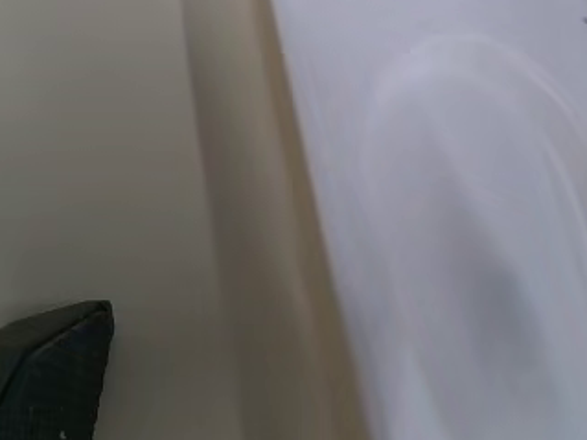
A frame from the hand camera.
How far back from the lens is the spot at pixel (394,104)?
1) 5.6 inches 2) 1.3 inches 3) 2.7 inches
1)
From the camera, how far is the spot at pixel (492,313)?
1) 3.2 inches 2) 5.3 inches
2)
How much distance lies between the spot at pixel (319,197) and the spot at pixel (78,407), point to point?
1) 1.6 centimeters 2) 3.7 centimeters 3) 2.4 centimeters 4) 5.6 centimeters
4)
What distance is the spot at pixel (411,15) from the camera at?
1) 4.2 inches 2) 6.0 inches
2)
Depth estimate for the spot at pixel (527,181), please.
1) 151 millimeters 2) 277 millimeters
1)
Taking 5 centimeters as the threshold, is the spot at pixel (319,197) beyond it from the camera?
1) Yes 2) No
1)
